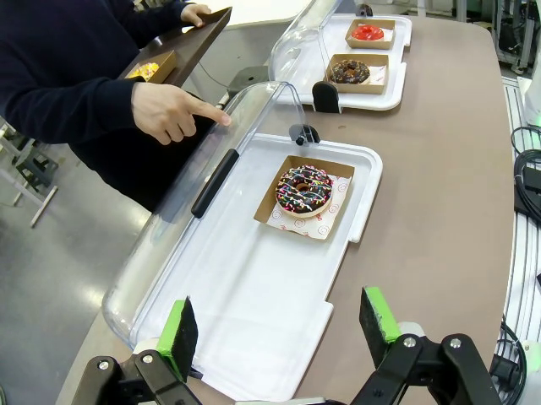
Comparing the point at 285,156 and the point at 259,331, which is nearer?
the point at 259,331

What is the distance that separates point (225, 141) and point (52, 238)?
2622 millimetres

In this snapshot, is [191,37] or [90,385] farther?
[191,37]

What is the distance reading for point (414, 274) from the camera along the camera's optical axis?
406 mm

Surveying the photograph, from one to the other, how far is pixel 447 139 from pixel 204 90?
6.989 ft

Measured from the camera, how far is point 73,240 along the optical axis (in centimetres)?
211.3

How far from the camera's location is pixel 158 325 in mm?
477

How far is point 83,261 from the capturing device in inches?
76.77

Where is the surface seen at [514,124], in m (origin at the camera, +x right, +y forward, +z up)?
(0.671, 0.626, 0.225)

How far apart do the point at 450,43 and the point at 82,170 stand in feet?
10.031

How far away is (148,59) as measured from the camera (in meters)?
0.618

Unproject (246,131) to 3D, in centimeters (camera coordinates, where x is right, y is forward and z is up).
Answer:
(-3.1, 39.4, 9.9)

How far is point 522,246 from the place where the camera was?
0.481 meters

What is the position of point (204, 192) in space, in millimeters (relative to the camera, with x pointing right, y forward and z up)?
(-73, 336, 15)

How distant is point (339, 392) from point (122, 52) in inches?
31.72

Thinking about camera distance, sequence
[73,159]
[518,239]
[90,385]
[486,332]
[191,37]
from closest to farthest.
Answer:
[90,385] → [486,332] → [518,239] → [191,37] → [73,159]

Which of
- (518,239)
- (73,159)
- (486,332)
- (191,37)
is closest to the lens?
(486,332)

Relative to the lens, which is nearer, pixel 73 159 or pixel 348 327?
pixel 348 327

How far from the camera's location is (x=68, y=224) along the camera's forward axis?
2.239 metres

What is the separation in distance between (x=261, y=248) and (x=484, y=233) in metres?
0.369

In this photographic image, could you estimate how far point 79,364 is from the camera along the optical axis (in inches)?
57.98

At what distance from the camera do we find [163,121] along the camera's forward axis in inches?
15.40

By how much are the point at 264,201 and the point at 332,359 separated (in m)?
0.273
